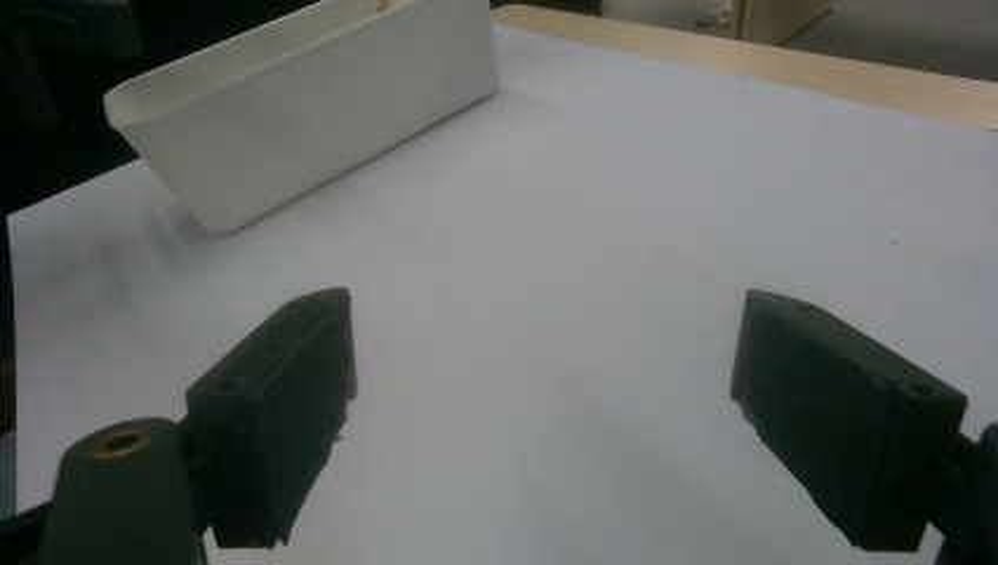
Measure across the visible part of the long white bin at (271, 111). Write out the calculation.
Actual size ≈ 26.0 cm
Edges: (151, 167), (490, 26)
Apparent size = √((490 − 151)² + (167 − 26)²) = 367 px
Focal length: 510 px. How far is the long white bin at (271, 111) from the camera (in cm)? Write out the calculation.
Distance = focal length × actual size ÷ apparent size = 510 × 26.0 ÷ 367 = 36.1 cm
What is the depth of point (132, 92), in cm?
35.8
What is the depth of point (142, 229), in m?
0.395
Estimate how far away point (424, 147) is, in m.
0.396
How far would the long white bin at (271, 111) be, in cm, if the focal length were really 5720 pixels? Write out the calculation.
Distance = focal length × actual size ÷ apparent size = 5720 × 26.0 ÷ 367 = 405.2 cm
